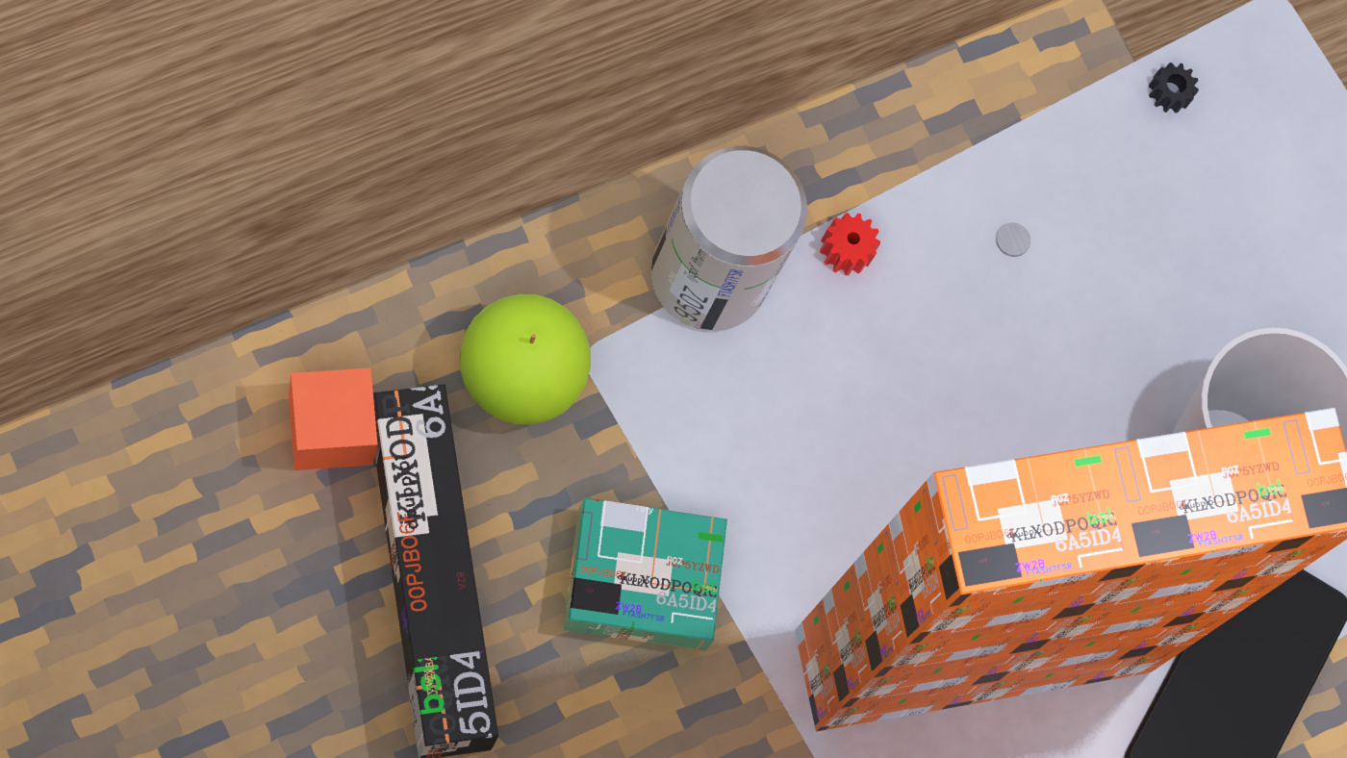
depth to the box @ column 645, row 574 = 1.7 m
